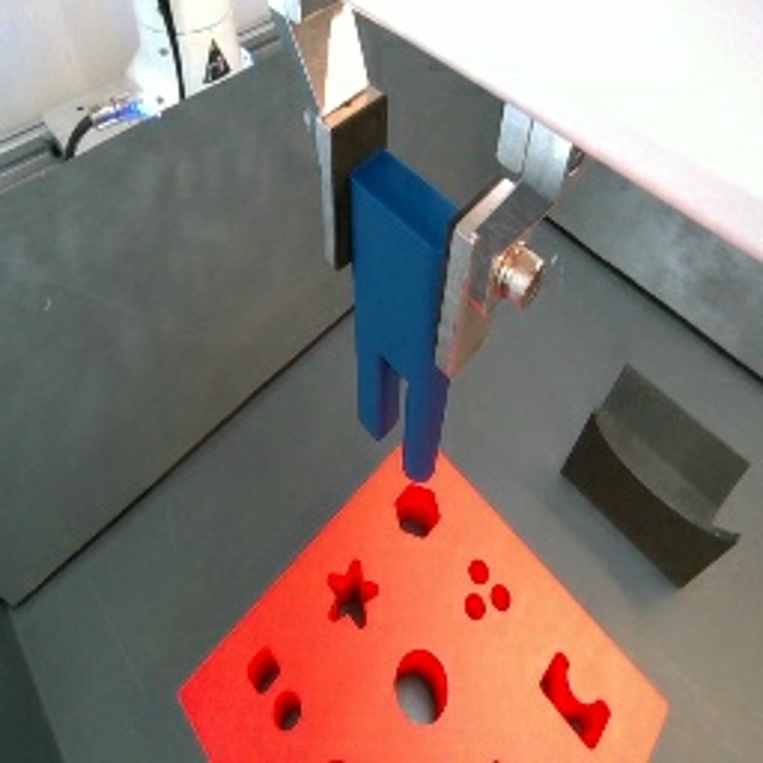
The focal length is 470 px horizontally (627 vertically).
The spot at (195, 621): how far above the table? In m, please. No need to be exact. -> approx. 0.00m
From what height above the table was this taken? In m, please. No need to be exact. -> approx. 0.38m
